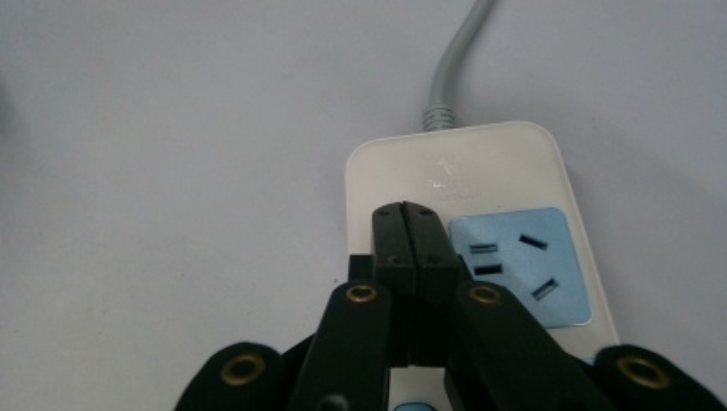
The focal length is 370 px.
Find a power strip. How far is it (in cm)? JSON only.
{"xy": [482, 173], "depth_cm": 11.9}
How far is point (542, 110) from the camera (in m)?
0.157
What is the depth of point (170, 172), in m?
0.176
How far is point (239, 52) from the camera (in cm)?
20.1
